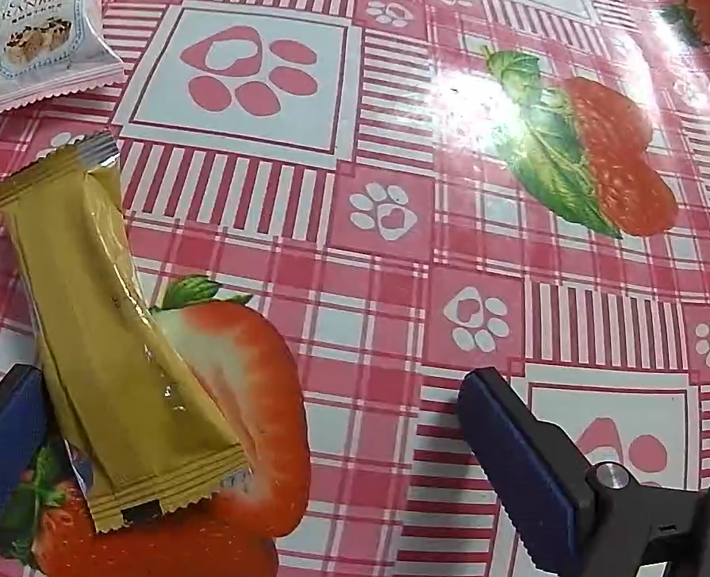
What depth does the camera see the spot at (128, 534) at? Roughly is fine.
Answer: It's roughly 9 centimeters from the lens.
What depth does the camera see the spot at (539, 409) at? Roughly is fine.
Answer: It's roughly 12 centimeters from the lens.
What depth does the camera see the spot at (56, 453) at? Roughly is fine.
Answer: It's roughly 9 centimeters from the lens.
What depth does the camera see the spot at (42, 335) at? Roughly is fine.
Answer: It's roughly 9 centimeters from the lens.
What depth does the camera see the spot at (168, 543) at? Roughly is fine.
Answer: It's roughly 9 centimeters from the lens.
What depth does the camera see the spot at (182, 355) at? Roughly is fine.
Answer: It's roughly 11 centimeters from the lens.
